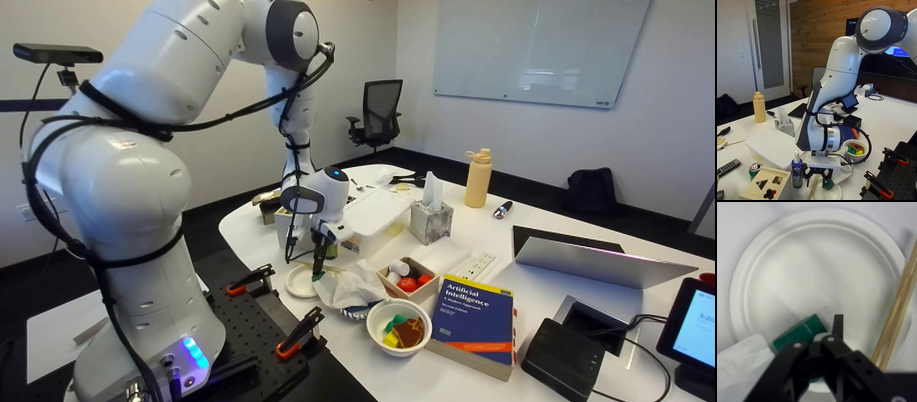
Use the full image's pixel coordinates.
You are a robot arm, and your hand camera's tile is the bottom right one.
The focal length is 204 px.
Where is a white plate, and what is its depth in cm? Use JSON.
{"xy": [820, 218], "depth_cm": 18.2}
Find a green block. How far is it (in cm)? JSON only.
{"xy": [800, 332], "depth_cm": 15.7}
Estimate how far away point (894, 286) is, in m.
0.199
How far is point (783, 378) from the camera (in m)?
0.088
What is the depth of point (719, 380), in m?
0.145
